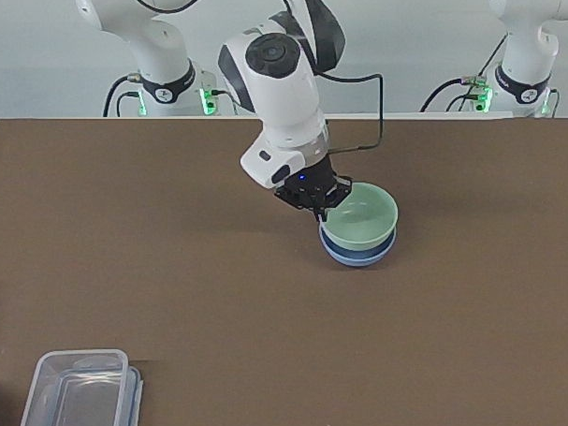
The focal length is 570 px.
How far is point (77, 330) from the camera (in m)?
0.947
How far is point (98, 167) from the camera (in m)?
1.153
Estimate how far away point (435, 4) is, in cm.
174.0
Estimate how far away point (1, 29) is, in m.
1.740
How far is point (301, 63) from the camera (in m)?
0.710
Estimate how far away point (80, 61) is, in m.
1.848
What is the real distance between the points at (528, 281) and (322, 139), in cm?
46.8
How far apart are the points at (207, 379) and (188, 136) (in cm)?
54.1
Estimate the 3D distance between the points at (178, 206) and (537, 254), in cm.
68.0
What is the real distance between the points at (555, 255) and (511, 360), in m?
0.233
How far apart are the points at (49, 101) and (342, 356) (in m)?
1.578
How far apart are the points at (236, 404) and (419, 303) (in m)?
0.345
